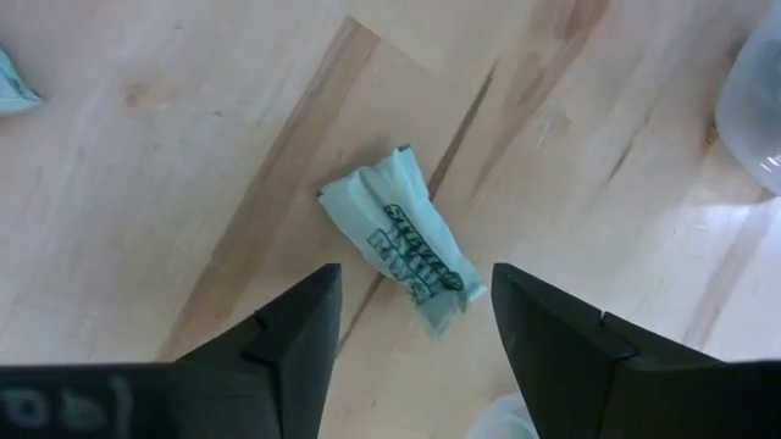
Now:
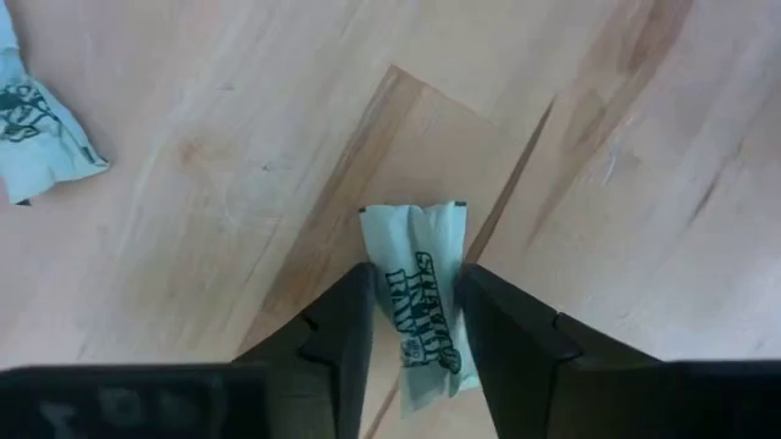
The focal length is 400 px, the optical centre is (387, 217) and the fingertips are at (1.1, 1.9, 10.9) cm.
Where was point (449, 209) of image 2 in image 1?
[396, 157]
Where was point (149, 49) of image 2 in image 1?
out of view
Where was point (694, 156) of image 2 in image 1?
[615, 121]
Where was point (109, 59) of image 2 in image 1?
out of view
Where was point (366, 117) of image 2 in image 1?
[324, 65]
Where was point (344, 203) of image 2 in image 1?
[301, 151]
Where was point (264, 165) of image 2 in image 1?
[216, 110]
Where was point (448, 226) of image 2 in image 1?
[402, 172]
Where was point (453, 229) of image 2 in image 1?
[408, 173]
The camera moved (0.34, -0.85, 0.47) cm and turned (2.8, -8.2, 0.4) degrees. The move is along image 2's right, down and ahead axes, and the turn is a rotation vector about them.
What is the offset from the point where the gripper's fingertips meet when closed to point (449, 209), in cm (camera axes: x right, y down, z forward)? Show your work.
Match in image 1: (396, 157)
Lens distortion: small
Without the rotation = (396, 157) rotated by (-2.8, 8.2, -0.4) degrees = (453, 176)
Parallax in y = 176 − 209 = -33 px
Pixels from centre = 176 − 217 = -41 px
Depth = (focal length × move down − pixels from centre × move ahead) / parallax = (400 × (-0.85) − (-41) × 0.47) / (-33) = (-340 − (-19.27)) / (-33) = -320.73 / (-33) = 9.7 cm
Right of the camera = (x − centre x) × depth / focal length = (449 − 387) × 9.7 / 400 = 1.5 cm
Down from the camera = (y − centre y) × depth / focal length = (209 − 217) × 9.7 / 400 = -0.2 cm
From the fingertips = (right, down, depth) − fingertips = (1.5, -0.2, 9.7) − (1.1, 1.9, 10.9) = (0.4, -2.1, -1.2) cm
Between the fingers? no
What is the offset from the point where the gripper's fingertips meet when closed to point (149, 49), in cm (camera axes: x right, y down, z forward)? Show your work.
Match in image 1: out of view, so can't triangulate
Estimated depth ≈ 9.8 cm
Right of the camera = (x − centre x) × depth / focal length = (149 − 387) × 9.8 / 400 = -5.8 cm
Down from the camera = (y − centre y) × depth / focal length = (49 − 217) × 9.8 / 400 = -4.1 cm
From the fingertips = (right, down, depth) − fingertips = (-5.8, -4.1, 9.8) − (1.1, 1.9, 10.9) = (-6.9, -6.0, -1.1) cm
Between the fingers? no
